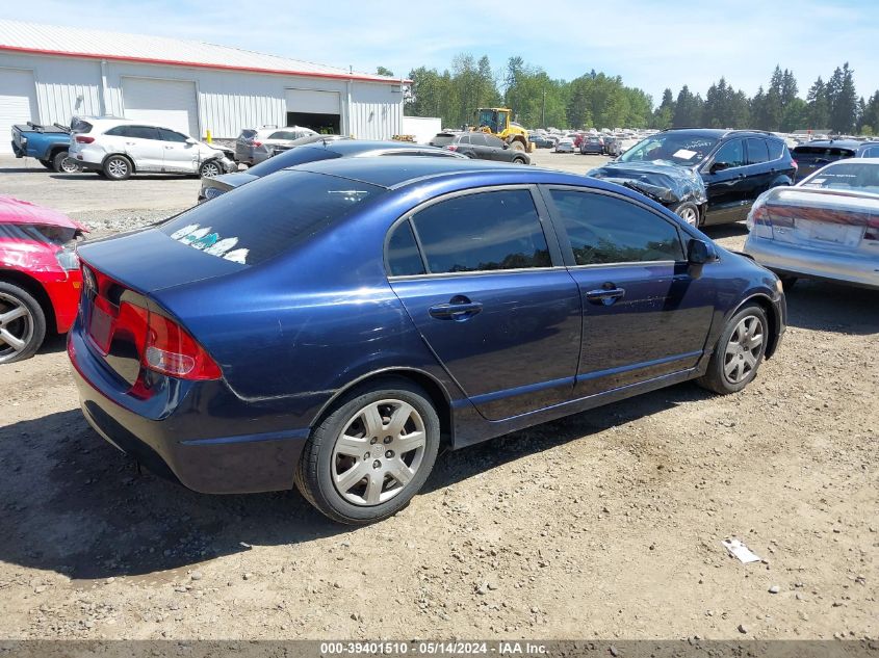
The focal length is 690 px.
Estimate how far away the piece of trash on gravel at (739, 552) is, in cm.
322.1
